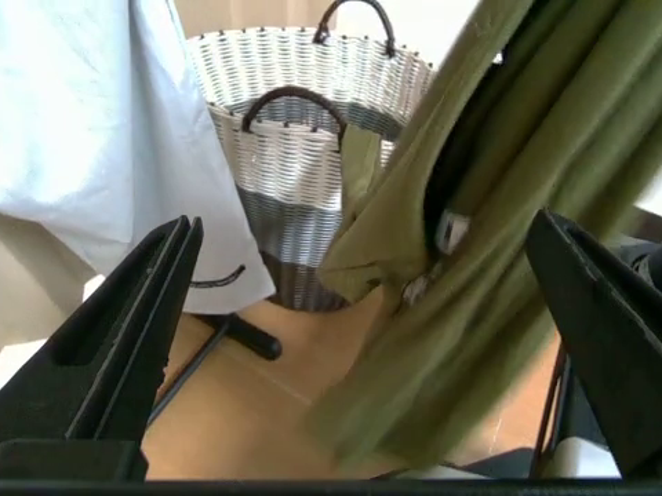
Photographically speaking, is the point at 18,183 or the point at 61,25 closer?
the point at 61,25

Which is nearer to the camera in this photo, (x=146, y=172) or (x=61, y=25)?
(x=61, y=25)

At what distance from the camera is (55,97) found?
345 mm

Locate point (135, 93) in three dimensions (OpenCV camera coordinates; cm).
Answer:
(-16.6, -13.3, 38.5)

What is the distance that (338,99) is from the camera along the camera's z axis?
35.96 inches

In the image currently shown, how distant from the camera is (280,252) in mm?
816

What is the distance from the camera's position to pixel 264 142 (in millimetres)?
635

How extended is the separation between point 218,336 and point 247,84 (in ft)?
1.632

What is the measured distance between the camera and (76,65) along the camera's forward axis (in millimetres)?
334

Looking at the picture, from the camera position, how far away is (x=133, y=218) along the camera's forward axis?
0.467 meters

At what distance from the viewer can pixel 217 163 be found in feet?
1.589

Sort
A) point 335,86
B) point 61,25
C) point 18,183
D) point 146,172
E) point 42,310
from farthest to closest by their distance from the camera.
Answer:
point 335,86 > point 42,310 > point 146,172 > point 18,183 > point 61,25

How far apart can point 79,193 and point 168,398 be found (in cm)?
53.3

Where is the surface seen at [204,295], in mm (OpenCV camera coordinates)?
(-180, 67, 649)

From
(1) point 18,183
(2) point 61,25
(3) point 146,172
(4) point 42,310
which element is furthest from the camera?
(4) point 42,310

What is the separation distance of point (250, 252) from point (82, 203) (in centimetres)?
23.3

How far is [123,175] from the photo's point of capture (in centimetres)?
41.8

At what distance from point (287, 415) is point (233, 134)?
1.661 feet

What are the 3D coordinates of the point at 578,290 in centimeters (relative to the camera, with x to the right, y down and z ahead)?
(7.6, 1.3, 13.8)

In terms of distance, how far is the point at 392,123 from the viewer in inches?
34.75

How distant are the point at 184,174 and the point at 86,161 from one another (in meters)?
0.101

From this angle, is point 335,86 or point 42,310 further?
point 335,86

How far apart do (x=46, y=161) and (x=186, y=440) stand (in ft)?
1.902
